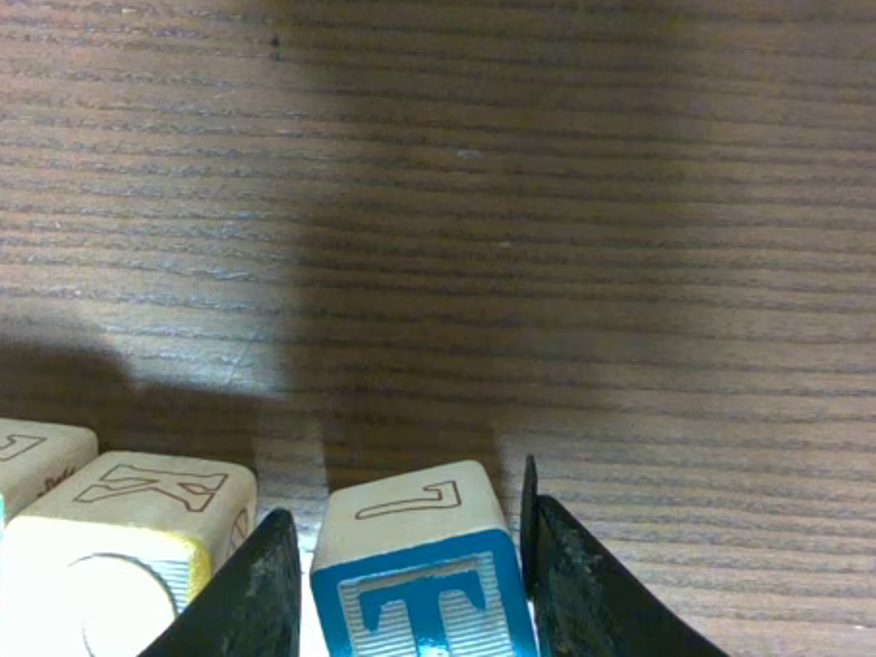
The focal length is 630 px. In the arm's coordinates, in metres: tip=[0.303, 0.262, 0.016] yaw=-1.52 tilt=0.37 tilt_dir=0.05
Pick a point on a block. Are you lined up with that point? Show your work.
Block: at (416, 578)
Spot straight below the gripper: (399, 564)
Error right in the image ~ 0.002 m
Error up in the image ~ 0.002 m
Image right, in the arm's axes = (cos(yaw), sin(yaw)) = (cos(-1.52), sin(-1.52)) = (0.051, -0.999)
Image up, in the arm's axes = (-sin(yaw), cos(yaw)) = (0.999, 0.051)
Move = error right * image right + error up * image up = 0.002 * (0.051, -0.999) + 0.002 * (0.999, 0.051) = (0.002, -0.002) m
New position = tip + move = (0.303, 0.262) + (0.002, -0.002) = (0.305, 0.260) m
Length of the move = sqrt(0.002**2 + (-0.002)**2) = 0.003 m
Lined up (within 0.02 m)? 0.003 < 0.02, so yes
